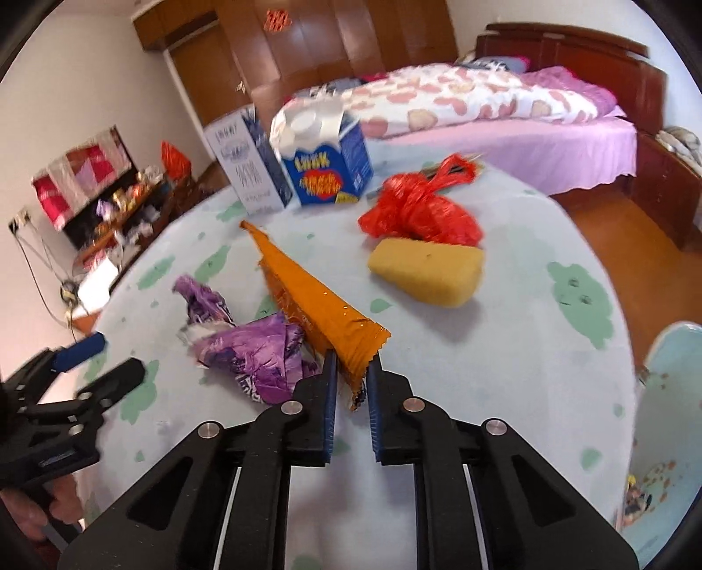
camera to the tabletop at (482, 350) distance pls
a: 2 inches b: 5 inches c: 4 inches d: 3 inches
b
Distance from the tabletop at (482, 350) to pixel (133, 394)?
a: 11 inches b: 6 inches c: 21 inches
a
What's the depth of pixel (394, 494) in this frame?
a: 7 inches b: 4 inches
b
